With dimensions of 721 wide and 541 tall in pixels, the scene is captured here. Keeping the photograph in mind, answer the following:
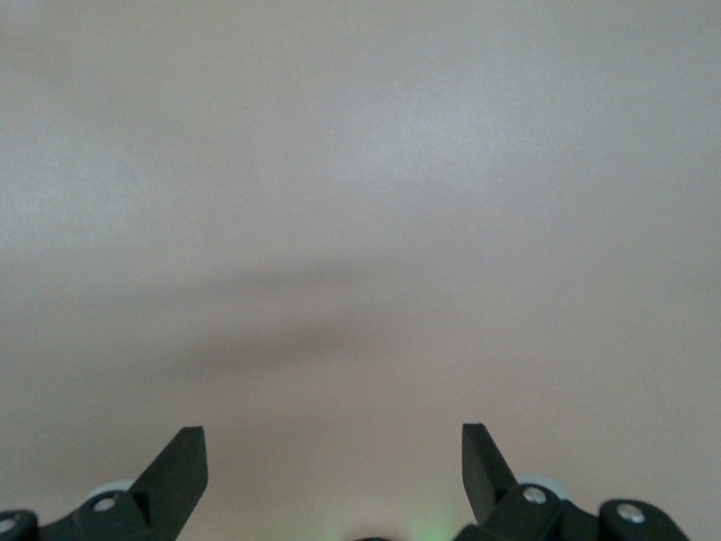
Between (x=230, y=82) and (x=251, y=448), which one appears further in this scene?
(x=251, y=448)

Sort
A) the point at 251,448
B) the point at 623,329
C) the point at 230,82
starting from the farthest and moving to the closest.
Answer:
1. the point at 251,448
2. the point at 623,329
3. the point at 230,82

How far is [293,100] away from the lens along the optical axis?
1.863 ft

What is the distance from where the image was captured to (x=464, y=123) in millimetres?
568

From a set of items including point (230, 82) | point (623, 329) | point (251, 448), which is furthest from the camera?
point (251, 448)

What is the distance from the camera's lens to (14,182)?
0.600 meters

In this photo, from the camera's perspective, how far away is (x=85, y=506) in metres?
0.103

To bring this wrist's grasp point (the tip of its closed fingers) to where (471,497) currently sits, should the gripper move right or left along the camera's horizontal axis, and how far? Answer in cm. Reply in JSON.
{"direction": "right", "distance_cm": 4.5}

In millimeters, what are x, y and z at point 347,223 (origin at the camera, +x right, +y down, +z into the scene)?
(-22, -67, 600)

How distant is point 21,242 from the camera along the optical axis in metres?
0.617

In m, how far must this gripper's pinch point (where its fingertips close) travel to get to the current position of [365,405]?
0.503

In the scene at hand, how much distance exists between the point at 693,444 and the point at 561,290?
12.52 inches

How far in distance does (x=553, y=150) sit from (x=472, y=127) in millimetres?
111

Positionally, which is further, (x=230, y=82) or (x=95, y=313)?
(x=95, y=313)

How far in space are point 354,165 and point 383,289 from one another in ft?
0.574

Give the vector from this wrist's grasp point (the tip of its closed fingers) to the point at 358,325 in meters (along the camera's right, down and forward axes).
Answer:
(0.004, 0.016, 0.462)

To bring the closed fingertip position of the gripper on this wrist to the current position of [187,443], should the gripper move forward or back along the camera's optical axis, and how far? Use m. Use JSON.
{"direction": "back", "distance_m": 0.024}

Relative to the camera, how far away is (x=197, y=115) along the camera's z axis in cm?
57.5

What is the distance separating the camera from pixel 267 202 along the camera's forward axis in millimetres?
595

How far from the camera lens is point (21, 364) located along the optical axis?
648 millimetres

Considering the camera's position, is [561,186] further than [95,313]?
No

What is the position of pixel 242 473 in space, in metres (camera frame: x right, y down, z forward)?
(-0.187, 0.313, 0.672)

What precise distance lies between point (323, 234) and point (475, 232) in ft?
0.683

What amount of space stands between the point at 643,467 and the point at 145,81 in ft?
2.953

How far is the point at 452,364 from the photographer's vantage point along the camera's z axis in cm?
63.1

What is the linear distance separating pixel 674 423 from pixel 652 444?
1.75 inches

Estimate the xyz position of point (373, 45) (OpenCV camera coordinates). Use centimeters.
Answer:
(1.3, -28.8, 55.1)
